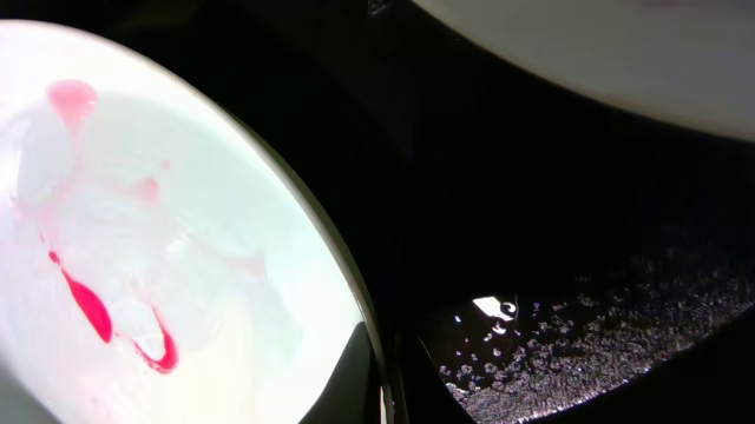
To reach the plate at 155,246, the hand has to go left.
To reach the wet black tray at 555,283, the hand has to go right.
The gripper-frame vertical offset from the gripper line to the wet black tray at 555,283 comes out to 0.7 in up.
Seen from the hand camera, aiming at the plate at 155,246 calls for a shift up.
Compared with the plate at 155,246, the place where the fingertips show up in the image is lower.
